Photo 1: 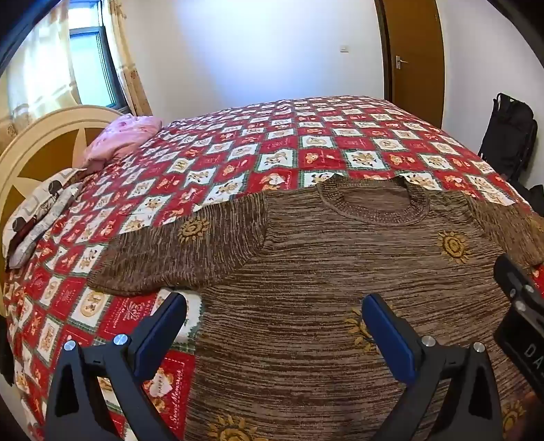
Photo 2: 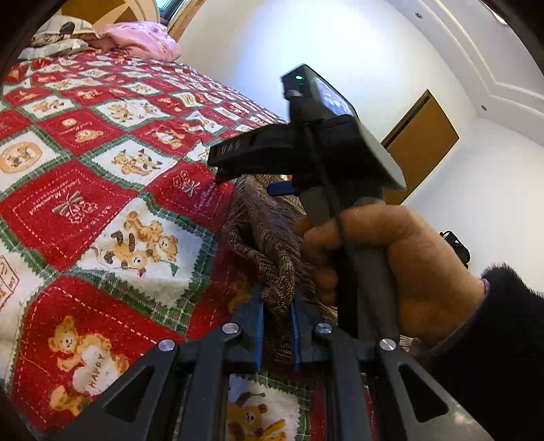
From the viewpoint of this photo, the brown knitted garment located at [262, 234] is 0.152 metres away.
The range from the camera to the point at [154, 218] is 0.134 metres.
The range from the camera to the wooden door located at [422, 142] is 1.933 metres.
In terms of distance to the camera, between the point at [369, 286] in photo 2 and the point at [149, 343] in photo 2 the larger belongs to the point at [369, 286] in photo 2.
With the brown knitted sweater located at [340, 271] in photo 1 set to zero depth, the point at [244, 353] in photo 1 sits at -0.050 metres.
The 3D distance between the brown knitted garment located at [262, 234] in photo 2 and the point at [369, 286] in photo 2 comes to 0.083 metres.
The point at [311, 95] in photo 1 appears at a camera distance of 1.882 metres.
